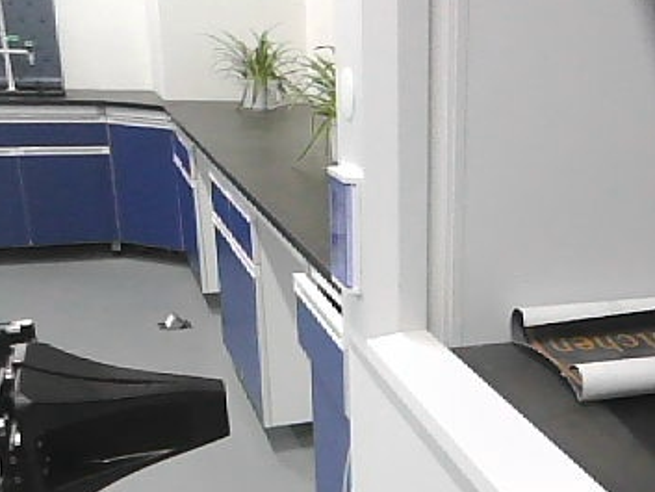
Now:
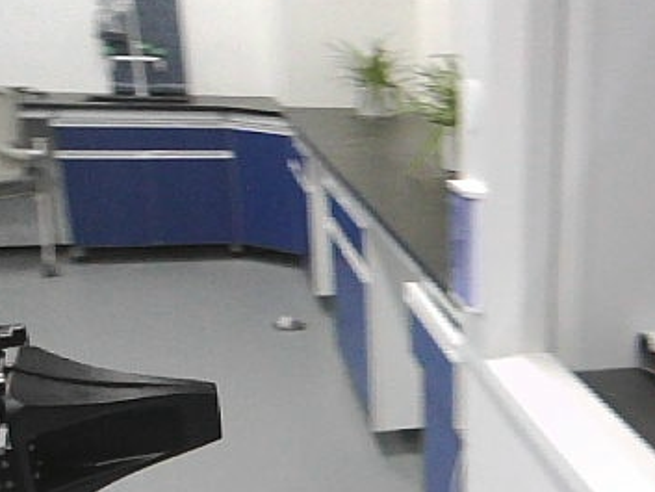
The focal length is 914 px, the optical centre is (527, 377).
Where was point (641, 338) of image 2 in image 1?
[514, 314]
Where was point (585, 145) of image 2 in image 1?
[454, 131]
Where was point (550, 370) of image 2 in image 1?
[429, 347]
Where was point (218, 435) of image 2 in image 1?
moved
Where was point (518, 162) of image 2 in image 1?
[390, 147]
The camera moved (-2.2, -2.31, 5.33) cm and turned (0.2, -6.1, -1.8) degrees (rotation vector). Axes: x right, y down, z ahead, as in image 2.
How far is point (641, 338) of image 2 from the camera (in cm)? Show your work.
Same point in image 1: (514, 314)
Lens distortion: small
Corrected for the turn = (514, 314) rotated by (-0.2, 6.1, 1.8) degrees = (613, 318)
Parallax in x = 613 - 641 = -28 px
Pixels from centre = 613 - 527 = 86 px
Depth = (focal length * move right - pixels from centre * move ahead) / parallax = (914 * (-2.2) - 86 * 5.33) / (-28) = (-2010.8 - 458.38) / (-28) = -2469.18 / (-28) = 88.2 cm
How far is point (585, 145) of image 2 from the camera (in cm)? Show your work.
Same point in image 1: (454, 131)
Lens distortion: small
Corrected for the turn = (454, 131) rotated by (-0.2, 6.1, 1.8) degrees = (559, 134)
Parallax in x = 559 - 585 = -26 px
Pixels from centre = 559 - 527 = 32 px
Depth = (focal length * move right - pixels from centre * move ahead) / parallax = (914 * (-2.2) - 32 * 5.33) / (-26) = (-2010.8 - 170.56) / (-26) = -2181.36 / (-26) = 83.9 cm
